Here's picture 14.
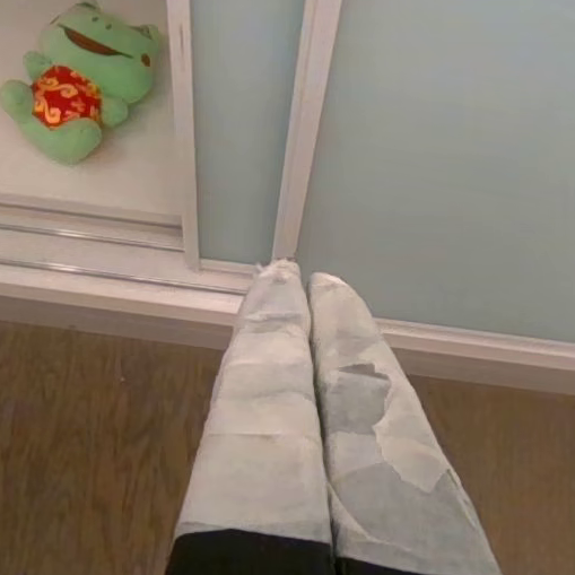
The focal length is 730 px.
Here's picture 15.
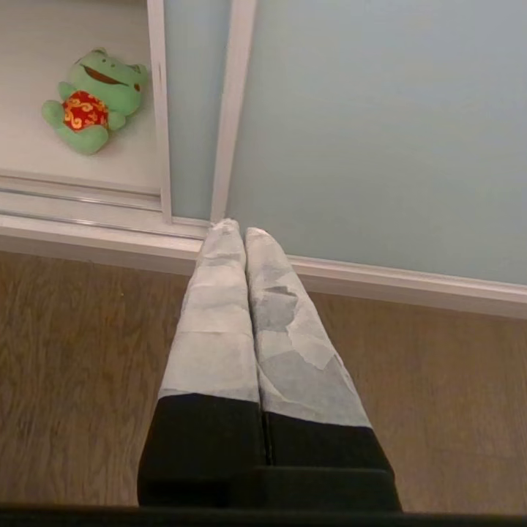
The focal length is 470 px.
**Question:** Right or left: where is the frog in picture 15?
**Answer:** Left.

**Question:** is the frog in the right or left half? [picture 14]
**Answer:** Left.

